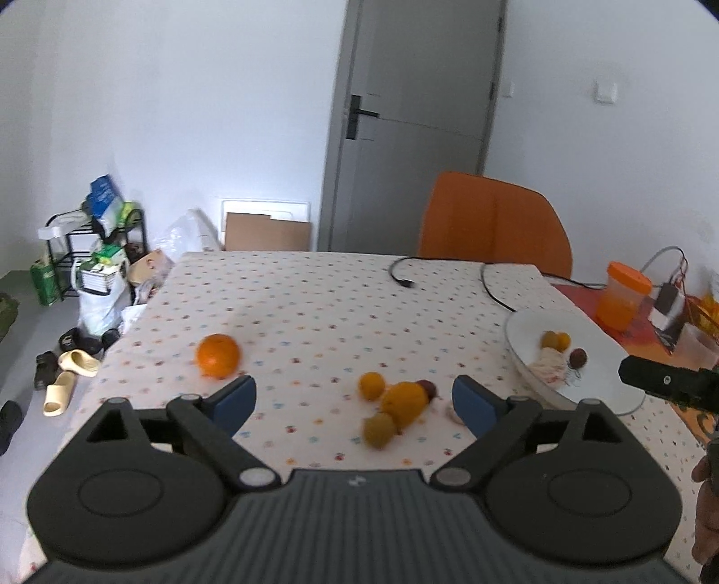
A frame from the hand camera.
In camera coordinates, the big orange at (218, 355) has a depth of 278mm.
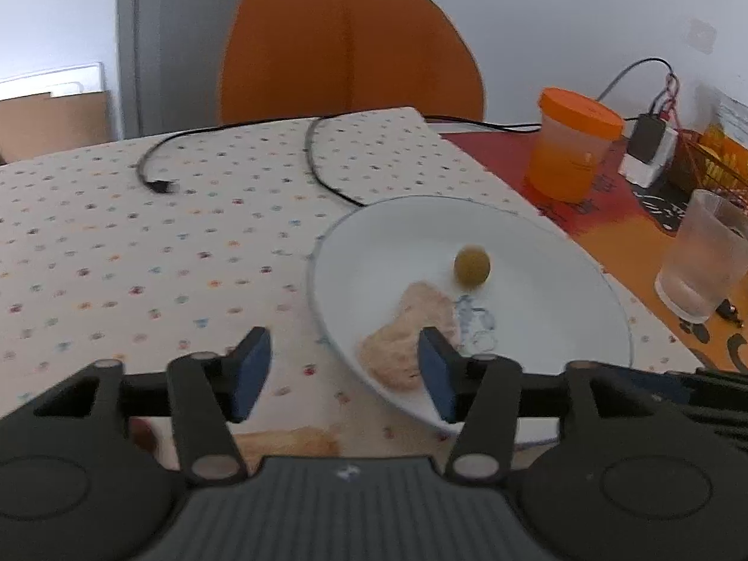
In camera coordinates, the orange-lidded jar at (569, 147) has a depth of 421mm.
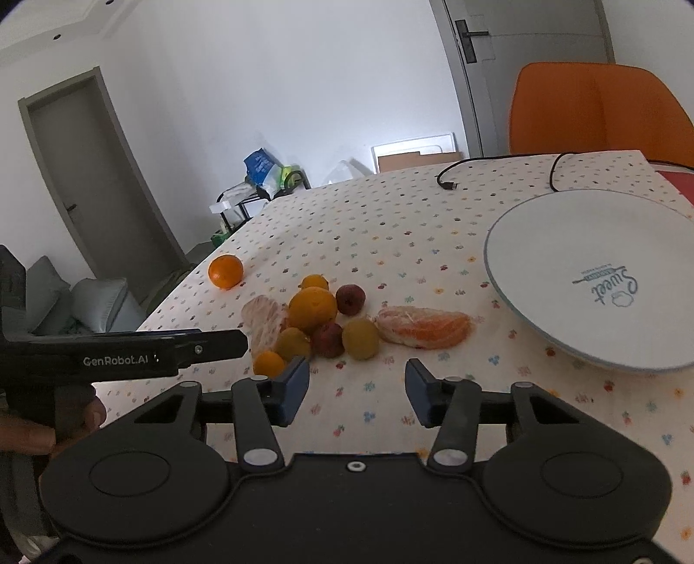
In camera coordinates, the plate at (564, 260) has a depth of 222mm.
